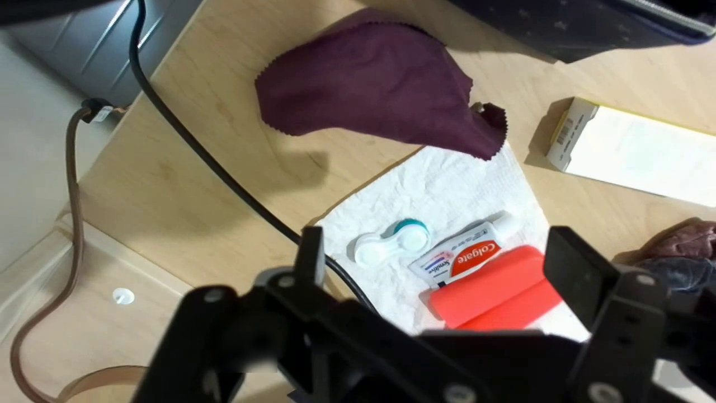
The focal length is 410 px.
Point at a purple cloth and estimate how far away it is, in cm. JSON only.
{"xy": [373, 81], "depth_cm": 26.1}
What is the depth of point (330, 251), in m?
0.359
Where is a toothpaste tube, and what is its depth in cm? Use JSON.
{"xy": [463, 252], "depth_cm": 35.2}
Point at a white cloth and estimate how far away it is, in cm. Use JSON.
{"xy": [448, 189], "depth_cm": 33.7}
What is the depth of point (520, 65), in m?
0.296
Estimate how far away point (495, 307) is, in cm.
37.4
